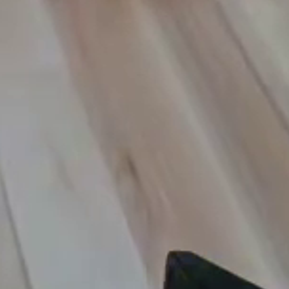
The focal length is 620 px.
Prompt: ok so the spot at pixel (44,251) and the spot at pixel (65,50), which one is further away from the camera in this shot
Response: The spot at pixel (65,50)

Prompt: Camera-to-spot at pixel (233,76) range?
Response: 29.2cm

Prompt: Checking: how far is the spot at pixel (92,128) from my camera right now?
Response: 27.6cm

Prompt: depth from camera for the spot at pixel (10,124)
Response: 27.6cm

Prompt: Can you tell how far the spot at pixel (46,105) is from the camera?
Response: 28.2cm

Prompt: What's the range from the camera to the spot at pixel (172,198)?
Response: 26.0cm

